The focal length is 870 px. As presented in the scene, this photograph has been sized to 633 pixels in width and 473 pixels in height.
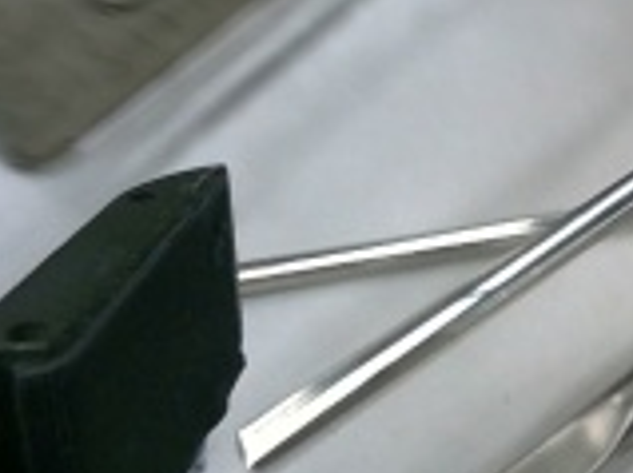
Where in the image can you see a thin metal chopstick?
(555, 248)

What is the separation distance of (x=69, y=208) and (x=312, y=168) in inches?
2.40

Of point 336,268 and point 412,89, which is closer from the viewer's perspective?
point 336,268

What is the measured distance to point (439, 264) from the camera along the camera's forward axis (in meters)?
0.216

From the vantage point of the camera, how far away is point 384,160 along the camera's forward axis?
0.765 feet

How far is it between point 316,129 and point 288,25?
0.040 metres

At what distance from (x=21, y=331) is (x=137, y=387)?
0.011 m

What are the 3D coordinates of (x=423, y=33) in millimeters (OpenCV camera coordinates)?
(32, -61, 256)

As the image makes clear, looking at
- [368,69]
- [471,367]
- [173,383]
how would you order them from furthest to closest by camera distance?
[368,69] → [471,367] → [173,383]

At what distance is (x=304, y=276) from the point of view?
8.57 inches

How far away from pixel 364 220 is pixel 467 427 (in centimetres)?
5.9

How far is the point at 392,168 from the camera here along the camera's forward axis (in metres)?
0.231

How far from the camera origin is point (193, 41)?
251mm

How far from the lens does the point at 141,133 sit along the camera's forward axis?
0.245m

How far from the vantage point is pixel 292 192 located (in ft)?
0.756

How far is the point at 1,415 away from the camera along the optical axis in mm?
71

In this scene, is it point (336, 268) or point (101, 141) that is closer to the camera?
point (336, 268)

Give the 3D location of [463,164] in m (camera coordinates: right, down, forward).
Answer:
(0.040, -0.019, 0.230)
